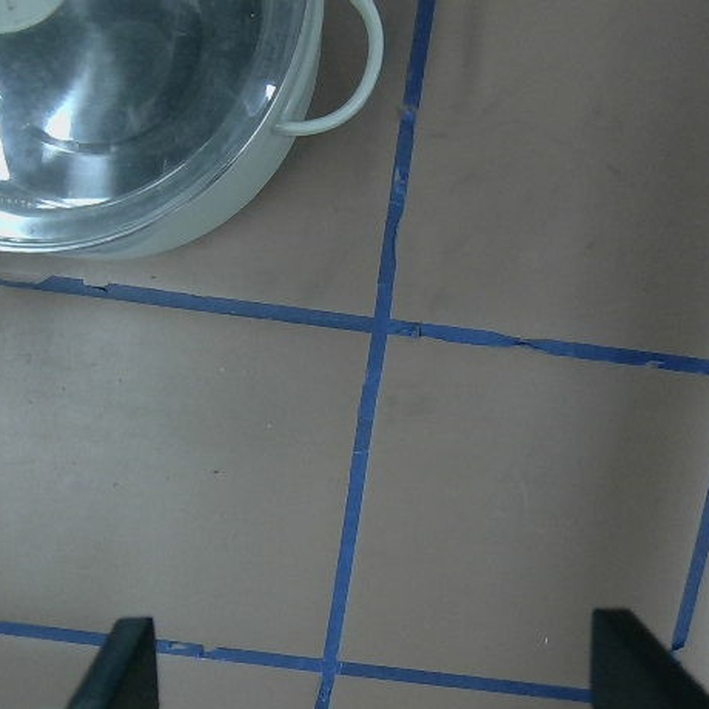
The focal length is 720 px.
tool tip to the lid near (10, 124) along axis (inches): 8.4
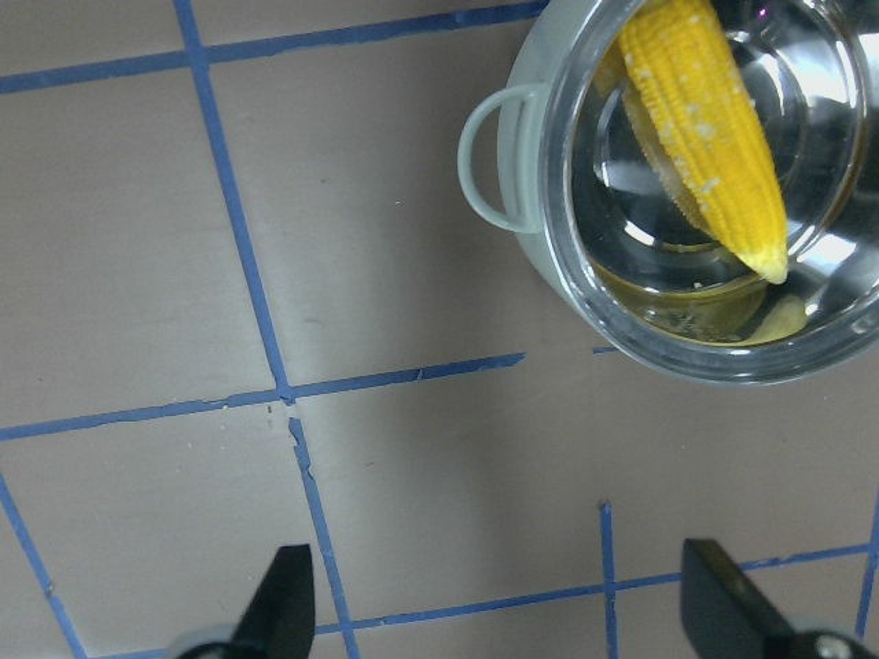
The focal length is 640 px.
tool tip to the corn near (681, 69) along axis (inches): 7.4
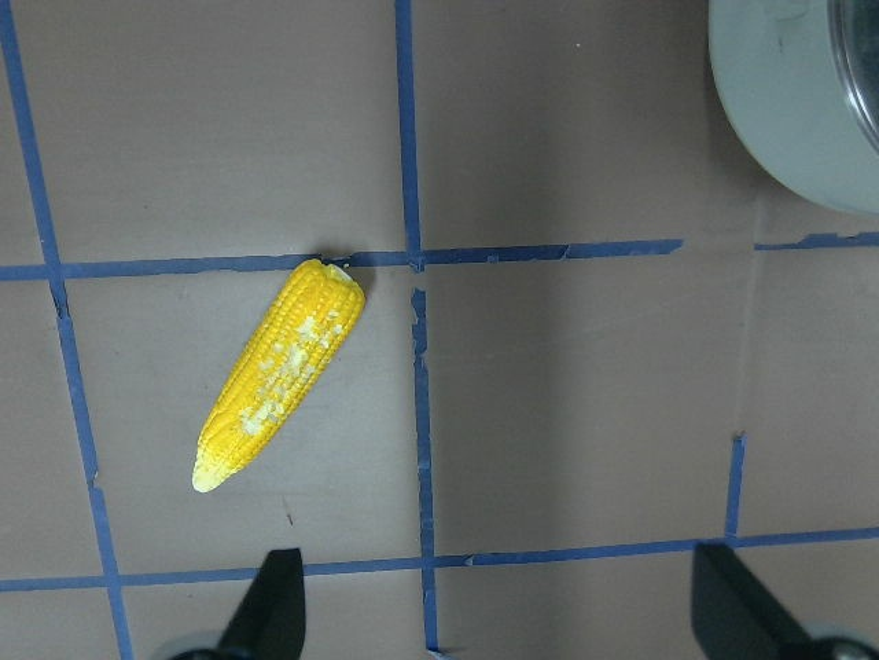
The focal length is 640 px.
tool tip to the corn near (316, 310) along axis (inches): 9.3
